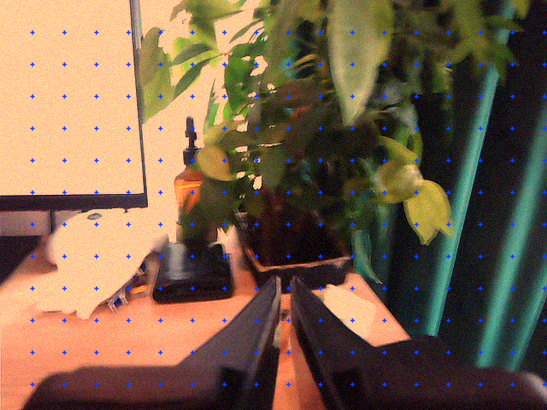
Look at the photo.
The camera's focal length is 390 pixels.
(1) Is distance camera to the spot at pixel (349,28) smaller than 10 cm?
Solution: No
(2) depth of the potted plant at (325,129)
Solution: The scene depth at the potted plant at (325,129) is 40.7 cm.
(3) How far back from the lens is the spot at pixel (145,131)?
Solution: The range from the camera to the spot at pixel (145,131) is 41.6 cm.
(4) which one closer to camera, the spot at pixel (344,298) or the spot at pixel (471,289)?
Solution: Looking at the spot at pixel (344,298) and the spot at pixel (471,289), the camera sits closer to the spot at pixel (344,298).
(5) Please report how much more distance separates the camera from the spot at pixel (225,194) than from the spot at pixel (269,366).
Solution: Subtracting the depth of the spot at pixel (269,366) from that of the spot at pixel (225,194) gives 34.7 cm.
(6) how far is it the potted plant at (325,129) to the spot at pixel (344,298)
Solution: Going straight from the potted plant at (325,129) to the spot at pixel (344,298) covers 19.4 cm.
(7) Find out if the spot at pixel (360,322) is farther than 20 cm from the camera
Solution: Yes
